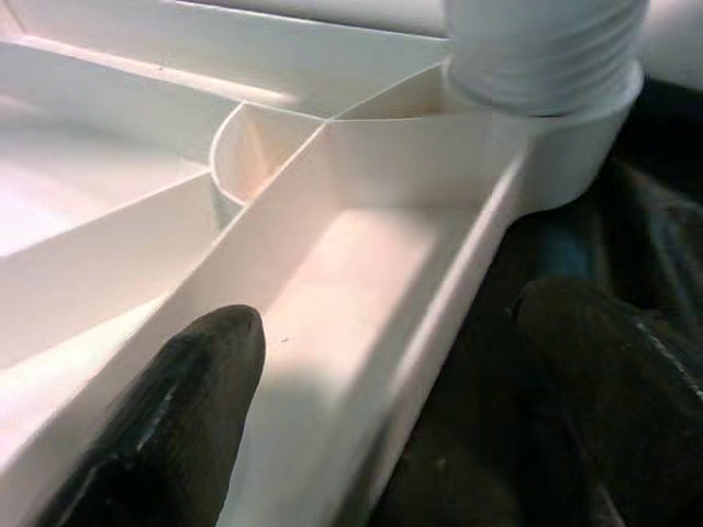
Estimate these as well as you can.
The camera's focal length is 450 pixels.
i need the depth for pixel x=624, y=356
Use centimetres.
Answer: Around 7 cm
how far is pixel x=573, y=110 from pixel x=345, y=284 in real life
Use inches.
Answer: Around 3 in
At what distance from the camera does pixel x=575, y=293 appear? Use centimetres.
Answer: Around 8 cm
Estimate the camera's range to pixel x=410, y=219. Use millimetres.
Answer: Around 162 mm
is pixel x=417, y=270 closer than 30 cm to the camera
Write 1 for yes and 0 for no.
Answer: 1
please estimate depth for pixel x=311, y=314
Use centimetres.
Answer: Around 14 cm
